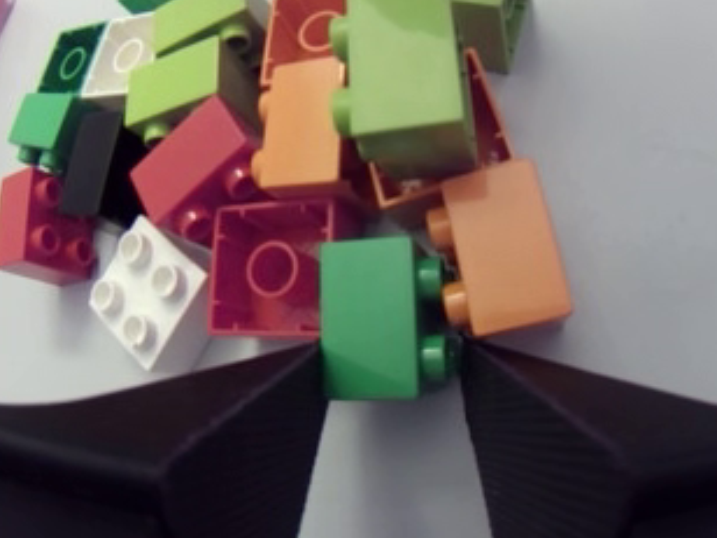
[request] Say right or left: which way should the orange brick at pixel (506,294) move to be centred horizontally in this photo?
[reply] left
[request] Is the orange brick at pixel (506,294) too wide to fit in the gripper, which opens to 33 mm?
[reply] no
